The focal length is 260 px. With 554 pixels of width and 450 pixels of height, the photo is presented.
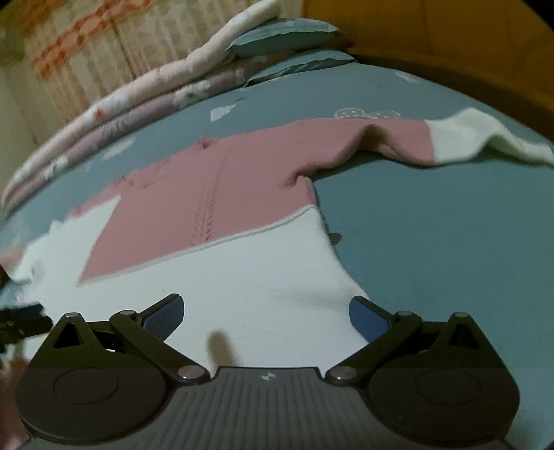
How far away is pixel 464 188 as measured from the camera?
18.6cm

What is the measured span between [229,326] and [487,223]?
21.6cm

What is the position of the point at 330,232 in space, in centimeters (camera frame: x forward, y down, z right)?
(19.8, -0.4, 4.8)

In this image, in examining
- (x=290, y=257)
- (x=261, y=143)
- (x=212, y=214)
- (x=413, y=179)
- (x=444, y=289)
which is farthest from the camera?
(x=261, y=143)

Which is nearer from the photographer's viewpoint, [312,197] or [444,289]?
[444,289]

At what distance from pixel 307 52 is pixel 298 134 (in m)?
0.76

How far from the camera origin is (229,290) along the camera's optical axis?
183mm

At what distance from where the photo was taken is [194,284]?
0.20 meters

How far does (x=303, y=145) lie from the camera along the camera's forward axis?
0.991 feet

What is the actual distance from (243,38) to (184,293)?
933 mm

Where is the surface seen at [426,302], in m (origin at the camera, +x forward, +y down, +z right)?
(0.133, 0.040, 0.097)

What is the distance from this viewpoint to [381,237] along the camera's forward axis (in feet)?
0.59

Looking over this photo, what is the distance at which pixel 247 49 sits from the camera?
0.77 meters

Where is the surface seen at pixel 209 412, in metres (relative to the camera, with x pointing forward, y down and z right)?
(0.045, 0.037, -0.013)

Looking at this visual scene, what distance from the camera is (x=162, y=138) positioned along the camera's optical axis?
594 millimetres

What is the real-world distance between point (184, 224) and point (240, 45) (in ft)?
2.75

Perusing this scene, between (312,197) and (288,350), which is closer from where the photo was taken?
(288,350)

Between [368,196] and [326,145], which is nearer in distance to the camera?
[368,196]

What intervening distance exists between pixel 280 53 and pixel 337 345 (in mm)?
1034

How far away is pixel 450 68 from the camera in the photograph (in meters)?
0.36

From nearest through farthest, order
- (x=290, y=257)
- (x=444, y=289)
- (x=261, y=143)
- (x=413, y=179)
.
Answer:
1. (x=444, y=289)
2. (x=290, y=257)
3. (x=413, y=179)
4. (x=261, y=143)

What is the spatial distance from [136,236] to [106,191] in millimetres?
238

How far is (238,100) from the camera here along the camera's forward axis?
2.119 feet
